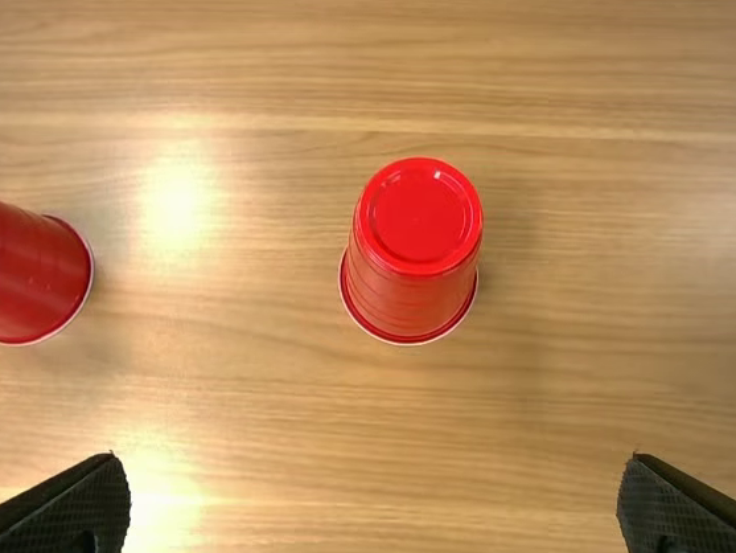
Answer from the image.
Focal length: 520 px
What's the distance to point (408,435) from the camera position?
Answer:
It's 33.1 cm away.
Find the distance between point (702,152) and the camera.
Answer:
37.8 cm from the camera.
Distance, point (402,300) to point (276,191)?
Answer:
About 15.3 cm.
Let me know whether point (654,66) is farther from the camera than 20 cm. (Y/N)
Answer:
Y
